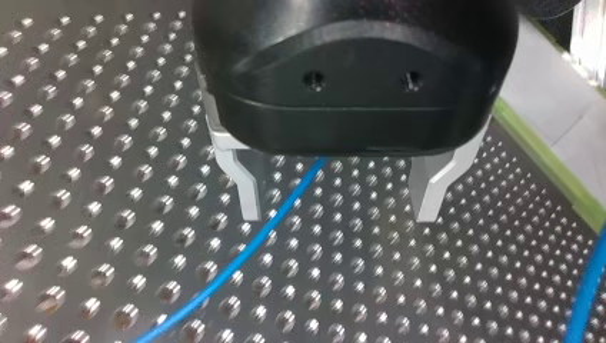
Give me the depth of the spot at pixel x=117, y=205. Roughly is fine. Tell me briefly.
Close to 0.20 meters.
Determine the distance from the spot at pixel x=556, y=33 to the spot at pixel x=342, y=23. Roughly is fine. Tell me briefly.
I'd say 0.87 meters.
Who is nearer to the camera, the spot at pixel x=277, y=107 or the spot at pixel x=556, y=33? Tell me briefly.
the spot at pixel x=277, y=107
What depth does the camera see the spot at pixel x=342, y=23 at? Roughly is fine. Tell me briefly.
Somewhere near 0.07 meters.
